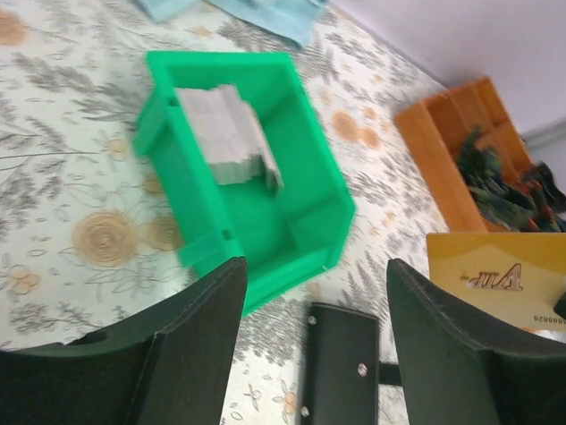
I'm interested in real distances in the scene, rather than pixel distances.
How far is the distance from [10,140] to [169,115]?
0.107 meters

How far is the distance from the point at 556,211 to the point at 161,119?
0.613 metres

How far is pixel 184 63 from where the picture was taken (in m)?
0.256

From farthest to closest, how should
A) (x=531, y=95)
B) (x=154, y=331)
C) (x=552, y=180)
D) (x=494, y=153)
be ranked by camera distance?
(x=531, y=95)
(x=552, y=180)
(x=494, y=153)
(x=154, y=331)

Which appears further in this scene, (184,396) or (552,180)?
(552,180)

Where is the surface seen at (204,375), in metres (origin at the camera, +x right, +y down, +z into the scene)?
(-0.020, 0.042, 0.101)

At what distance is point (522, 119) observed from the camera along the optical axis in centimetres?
73.7

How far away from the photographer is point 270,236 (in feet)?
1.138

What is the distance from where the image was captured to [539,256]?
0.595ft

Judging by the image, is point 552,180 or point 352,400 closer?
point 352,400

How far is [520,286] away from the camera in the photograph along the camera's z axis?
0.190 metres

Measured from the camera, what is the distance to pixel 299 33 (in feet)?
1.433

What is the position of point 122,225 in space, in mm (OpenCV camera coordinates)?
(-113, 10, 283)

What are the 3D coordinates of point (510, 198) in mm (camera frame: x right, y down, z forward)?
(313, -20, 498)

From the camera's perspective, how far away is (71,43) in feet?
0.994

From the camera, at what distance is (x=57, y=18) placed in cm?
30.3

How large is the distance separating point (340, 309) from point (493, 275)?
168mm

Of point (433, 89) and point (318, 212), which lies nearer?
point (318, 212)

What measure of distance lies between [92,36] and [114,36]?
17 millimetres

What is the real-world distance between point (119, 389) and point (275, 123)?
0.293 m

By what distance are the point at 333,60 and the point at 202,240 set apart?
0.323m

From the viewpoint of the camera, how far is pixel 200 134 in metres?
0.250

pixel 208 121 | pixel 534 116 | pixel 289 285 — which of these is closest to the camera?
pixel 208 121
